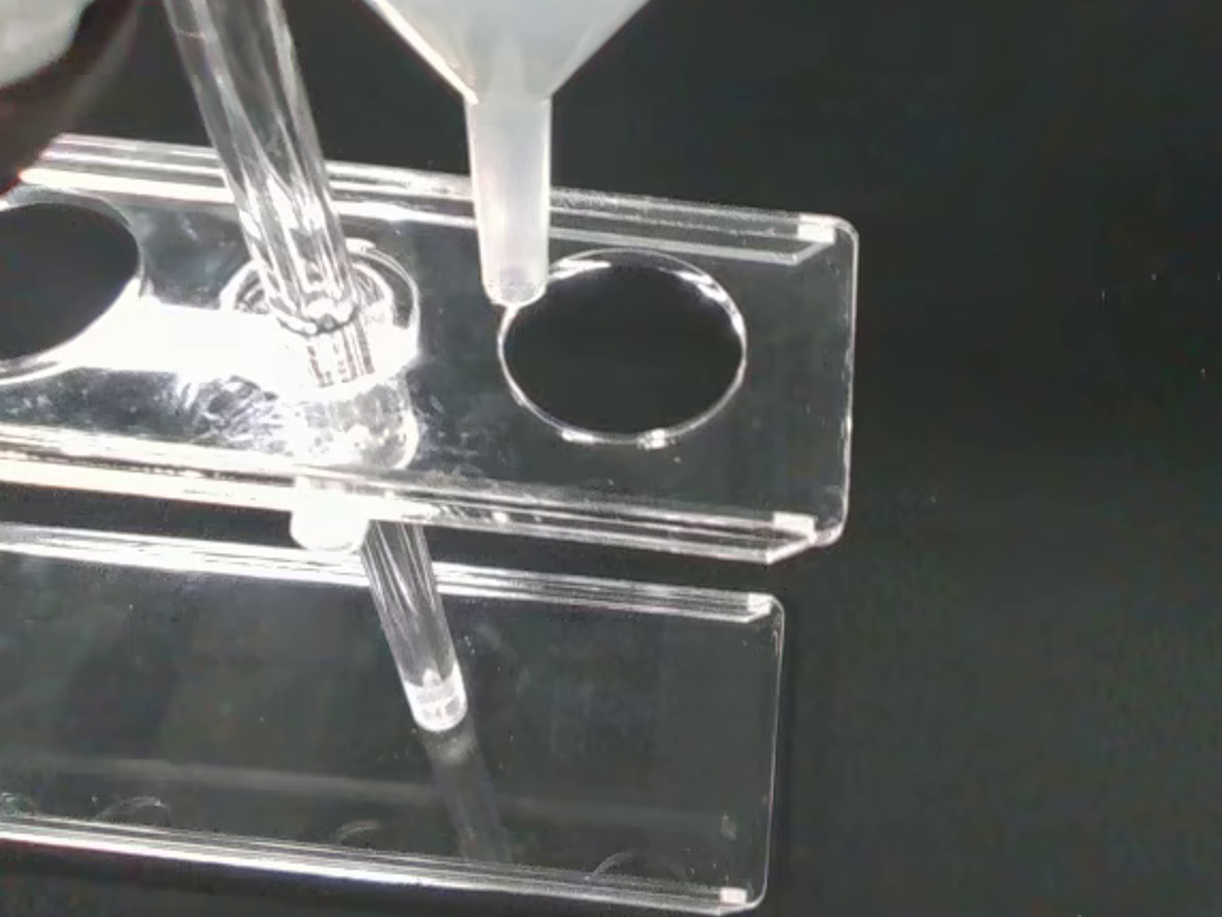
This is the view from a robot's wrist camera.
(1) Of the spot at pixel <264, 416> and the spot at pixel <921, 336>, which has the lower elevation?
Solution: spot at pixel <921, 336>
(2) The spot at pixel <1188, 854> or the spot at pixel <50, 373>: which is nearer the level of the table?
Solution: spot at pixel <1188, 854>
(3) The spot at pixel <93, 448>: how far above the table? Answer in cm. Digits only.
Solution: 17.7
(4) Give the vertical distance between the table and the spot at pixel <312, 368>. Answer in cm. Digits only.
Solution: 17.8
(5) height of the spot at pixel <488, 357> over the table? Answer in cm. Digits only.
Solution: 17.8
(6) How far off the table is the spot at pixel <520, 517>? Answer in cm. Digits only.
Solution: 17.3
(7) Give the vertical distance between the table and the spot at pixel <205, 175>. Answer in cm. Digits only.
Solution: 17.8
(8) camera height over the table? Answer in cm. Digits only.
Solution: 36.5
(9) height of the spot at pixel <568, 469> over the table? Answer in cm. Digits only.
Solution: 17.7
